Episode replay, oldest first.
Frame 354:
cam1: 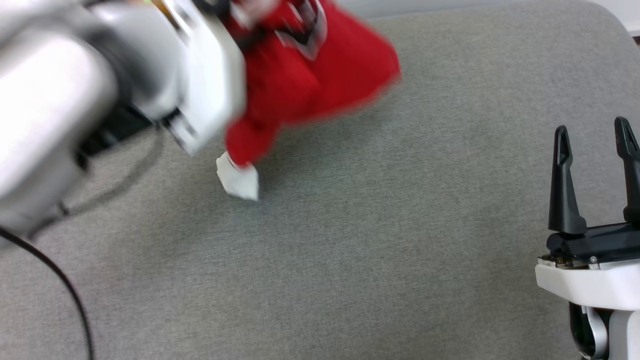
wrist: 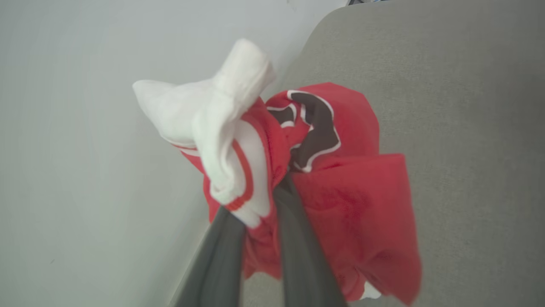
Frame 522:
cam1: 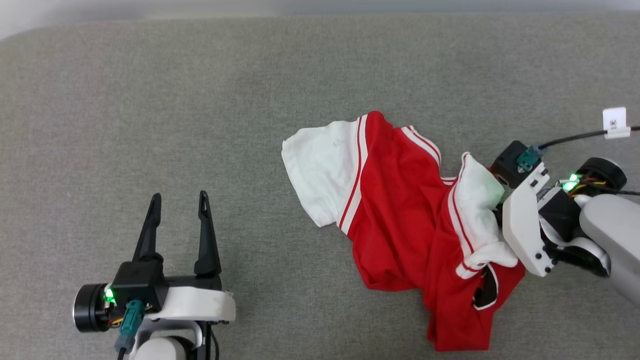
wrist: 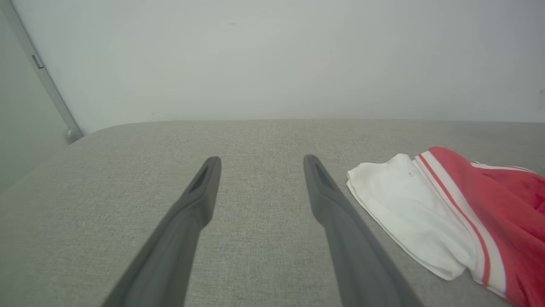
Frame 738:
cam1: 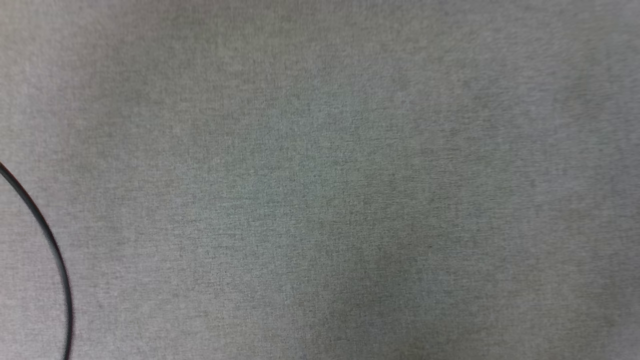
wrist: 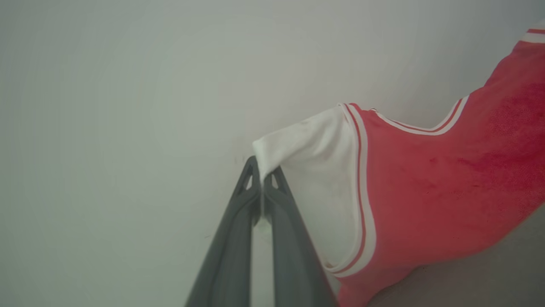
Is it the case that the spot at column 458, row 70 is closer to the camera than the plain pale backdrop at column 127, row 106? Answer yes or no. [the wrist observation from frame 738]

No.

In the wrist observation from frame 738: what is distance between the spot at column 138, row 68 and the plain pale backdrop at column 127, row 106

Around 4.7cm.

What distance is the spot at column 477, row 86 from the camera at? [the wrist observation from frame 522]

Around 53.1cm.

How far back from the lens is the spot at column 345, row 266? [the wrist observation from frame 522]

Somewhere near 5.9cm.

